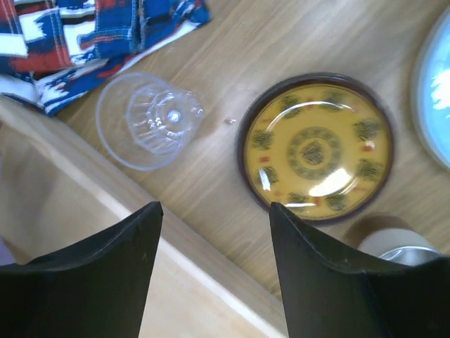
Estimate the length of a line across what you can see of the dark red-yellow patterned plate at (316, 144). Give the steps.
Physical size ≈ 15.0 cm
Opposite edges: (243, 120), (389, 170)
Apparent size = √((389 − 243)² + (170 − 120)²) = 154 px
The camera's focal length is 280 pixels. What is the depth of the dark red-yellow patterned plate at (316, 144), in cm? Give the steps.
Depth = focal length × physical size / apparent size = 280 × 15.0 / 154 = 27.3 cm
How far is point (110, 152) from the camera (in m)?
0.351
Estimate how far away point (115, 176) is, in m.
0.339
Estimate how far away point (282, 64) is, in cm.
28.7
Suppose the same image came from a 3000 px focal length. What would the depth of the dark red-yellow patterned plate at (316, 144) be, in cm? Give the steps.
Depth = focal length × physical size / apparent size = 3000 × 15.0 / 154 = 292.2 cm
